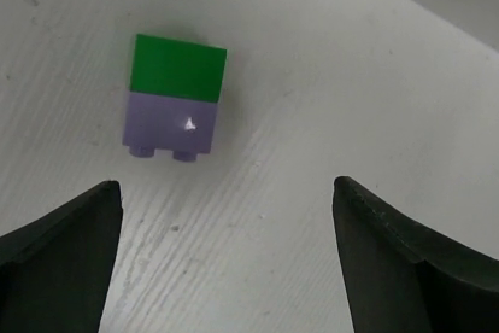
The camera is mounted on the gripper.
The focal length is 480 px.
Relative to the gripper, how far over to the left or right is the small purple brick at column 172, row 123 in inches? 0.8 inches to the left
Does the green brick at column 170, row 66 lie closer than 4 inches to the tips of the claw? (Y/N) Y
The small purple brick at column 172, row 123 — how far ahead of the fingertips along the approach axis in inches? 1.1 inches
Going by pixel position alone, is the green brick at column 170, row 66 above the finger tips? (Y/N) Y
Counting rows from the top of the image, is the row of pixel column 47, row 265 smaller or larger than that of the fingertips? larger
